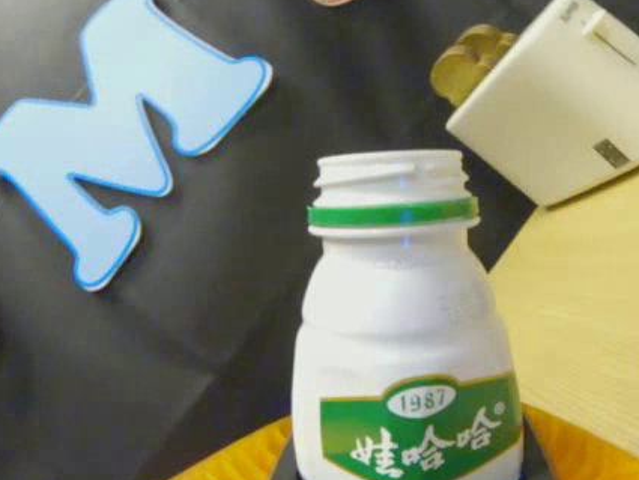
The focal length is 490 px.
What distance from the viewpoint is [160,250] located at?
1.812 ft

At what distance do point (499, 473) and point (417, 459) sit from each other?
0.083ft

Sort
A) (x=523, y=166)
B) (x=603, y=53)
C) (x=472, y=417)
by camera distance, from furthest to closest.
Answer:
(x=523, y=166), (x=603, y=53), (x=472, y=417)

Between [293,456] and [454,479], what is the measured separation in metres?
0.045

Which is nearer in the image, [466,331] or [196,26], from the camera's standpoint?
[466,331]

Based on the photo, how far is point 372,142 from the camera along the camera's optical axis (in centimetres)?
56.6

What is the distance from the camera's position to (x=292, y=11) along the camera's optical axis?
581 mm

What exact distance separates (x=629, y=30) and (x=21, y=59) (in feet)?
2.547

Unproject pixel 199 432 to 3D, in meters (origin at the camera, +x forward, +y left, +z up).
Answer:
(0.552, 0.159, -0.274)

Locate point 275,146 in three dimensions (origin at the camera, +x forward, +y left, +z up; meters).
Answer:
(0.560, 0.054, 0.124)

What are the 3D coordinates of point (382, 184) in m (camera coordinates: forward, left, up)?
(0.102, -0.013, 0.014)

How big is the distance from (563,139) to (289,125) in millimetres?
317

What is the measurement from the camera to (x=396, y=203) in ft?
0.326

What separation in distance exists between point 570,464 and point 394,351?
0.061m

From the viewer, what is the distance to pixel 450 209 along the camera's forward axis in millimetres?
100

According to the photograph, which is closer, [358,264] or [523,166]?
[358,264]

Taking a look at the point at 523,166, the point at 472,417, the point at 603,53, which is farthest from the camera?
the point at 523,166

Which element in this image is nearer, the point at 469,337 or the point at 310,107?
the point at 469,337

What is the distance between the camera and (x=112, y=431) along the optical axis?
549mm

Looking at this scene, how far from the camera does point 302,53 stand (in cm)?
57.2

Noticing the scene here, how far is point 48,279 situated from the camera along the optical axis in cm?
55.7

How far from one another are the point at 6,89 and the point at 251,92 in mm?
392

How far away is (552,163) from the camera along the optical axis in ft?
1.408
